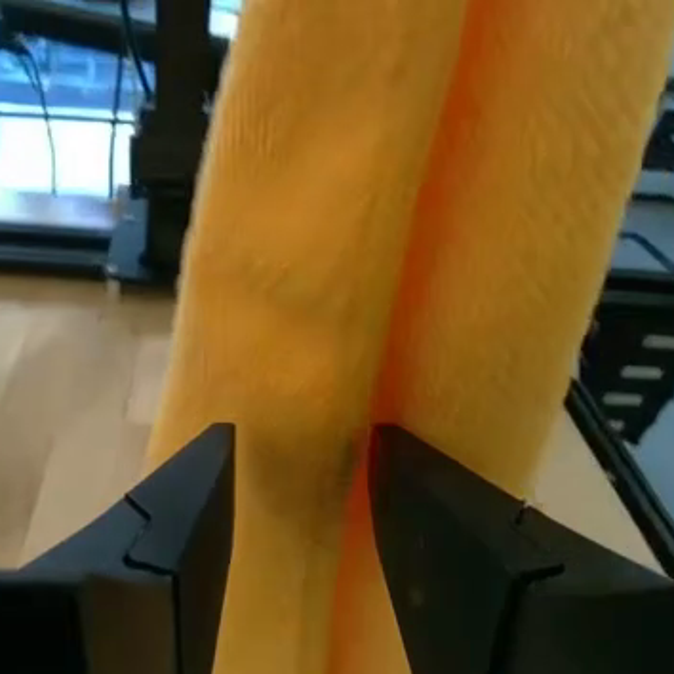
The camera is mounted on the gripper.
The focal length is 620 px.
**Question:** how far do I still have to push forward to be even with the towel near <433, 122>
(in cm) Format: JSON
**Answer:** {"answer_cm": 0.7}

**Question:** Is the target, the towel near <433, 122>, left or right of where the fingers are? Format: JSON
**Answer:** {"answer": "right"}

